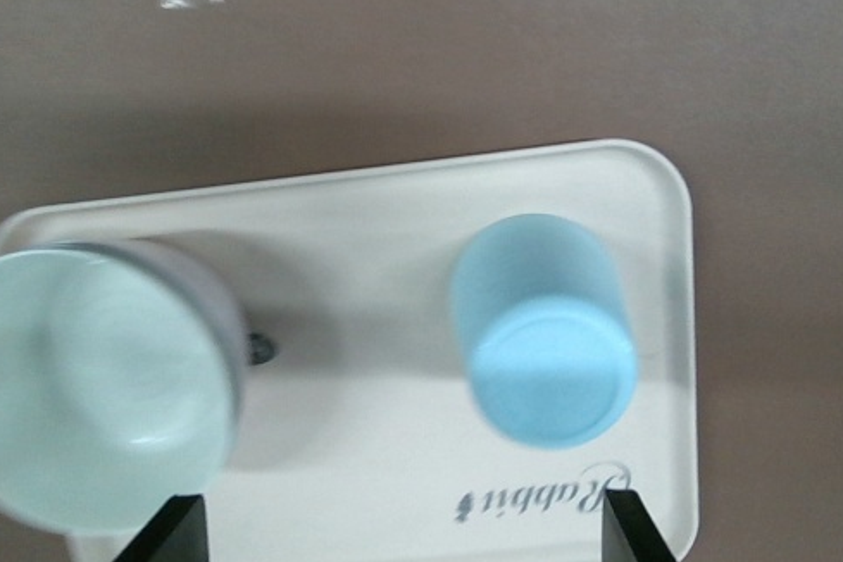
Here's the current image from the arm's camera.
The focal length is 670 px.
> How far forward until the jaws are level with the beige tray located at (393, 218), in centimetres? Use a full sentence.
Projected onto the approach axis, the distance from the fingertips to the beige tray located at (393, 218) comes to 13.4 cm.
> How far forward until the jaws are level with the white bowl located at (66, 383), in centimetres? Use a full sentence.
Projected onto the approach axis, the distance from the fingertips to the white bowl located at (66, 383) comes to 12.8 cm.
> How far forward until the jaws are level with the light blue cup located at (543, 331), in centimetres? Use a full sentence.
Projected onto the approach axis, the distance from the fingertips to the light blue cup located at (543, 331) comes to 5.6 cm.
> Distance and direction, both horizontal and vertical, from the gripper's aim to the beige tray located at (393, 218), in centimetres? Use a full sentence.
To center the beige tray located at (393, 218) on the tool axis, the gripper moves 1.4 cm to the left and 6.6 cm up.
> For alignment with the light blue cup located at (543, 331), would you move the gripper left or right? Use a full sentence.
To bring the tool in line with the light blue cup located at (543, 331), nudge it right.
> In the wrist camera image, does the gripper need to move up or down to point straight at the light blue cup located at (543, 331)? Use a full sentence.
In the camera picture, the jaws need to travel toward the light blue cup located at (543, 331) by going up.
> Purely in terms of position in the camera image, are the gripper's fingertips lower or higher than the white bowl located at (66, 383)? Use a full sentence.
In the camera image, the gripper's fingertips appear lower than the white bowl located at (66, 383).
